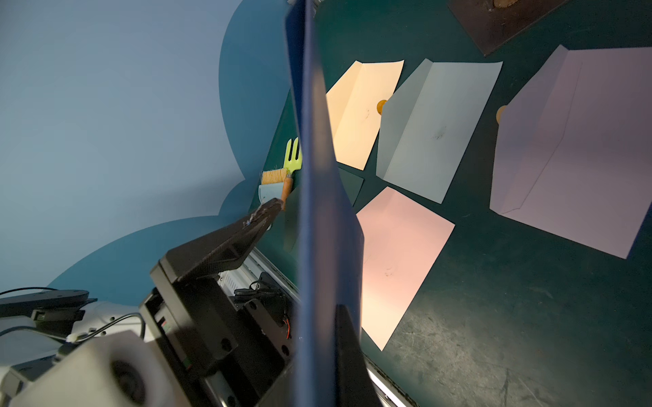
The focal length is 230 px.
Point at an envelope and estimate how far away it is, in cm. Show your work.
Pixel: (571, 184)
Edge pixels: (570, 239), (574, 50)
Apparent size = √((574 − 570)² + (239 − 50)²) = 189 px
Actual size ≈ 22.7 cm
Depth = focal length × actual size / apparent size = 230 × 22.7 / 189 = 27.6 cm
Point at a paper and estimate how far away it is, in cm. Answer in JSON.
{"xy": [406, 232], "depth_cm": 38.4}
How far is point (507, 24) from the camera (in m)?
0.35
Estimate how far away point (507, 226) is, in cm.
30.3
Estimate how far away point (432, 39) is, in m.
0.43
